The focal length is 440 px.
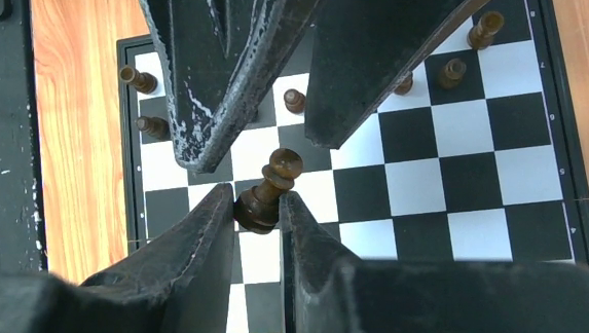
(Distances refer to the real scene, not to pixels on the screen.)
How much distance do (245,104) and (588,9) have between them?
1.043 feet

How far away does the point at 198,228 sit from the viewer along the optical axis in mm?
105

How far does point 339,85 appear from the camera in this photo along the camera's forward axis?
151 mm

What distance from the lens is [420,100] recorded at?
304 millimetres

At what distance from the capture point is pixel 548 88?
29.3 centimetres

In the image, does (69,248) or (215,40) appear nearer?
(215,40)

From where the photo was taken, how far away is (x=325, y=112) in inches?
6.17

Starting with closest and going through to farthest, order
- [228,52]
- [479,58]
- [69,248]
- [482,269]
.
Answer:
[482,269] → [228,52] → [479,58] → [69,248]

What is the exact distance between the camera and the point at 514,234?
290 millimetres

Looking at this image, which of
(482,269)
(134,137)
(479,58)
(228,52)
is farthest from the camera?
(134,137)

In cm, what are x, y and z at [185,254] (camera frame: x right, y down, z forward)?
(-2.2, 1.8, 8.9)

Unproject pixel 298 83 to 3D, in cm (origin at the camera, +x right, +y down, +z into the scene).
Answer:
(0.3, -6.0, 31.7)

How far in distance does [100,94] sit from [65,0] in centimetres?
9.5

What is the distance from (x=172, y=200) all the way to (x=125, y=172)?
44 mm

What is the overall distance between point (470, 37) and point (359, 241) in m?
0.15

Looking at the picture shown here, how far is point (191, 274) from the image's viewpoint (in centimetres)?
7.8

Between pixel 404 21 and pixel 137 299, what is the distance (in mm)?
114

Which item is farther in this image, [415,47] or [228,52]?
[415,47]

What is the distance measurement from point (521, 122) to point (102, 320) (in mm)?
304

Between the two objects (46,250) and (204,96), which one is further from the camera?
(46,250)

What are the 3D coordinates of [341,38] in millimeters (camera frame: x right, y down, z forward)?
(16, -43, 146)

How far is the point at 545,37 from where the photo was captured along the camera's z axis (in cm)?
29.4

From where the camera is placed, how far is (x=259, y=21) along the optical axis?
0.09 metres
